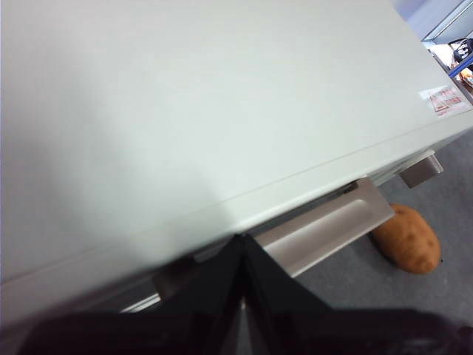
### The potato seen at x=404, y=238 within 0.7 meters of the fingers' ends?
yes

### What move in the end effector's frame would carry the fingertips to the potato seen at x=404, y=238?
right by 0.190 meters / down by 0.134 meters / forward by 0.241 meters

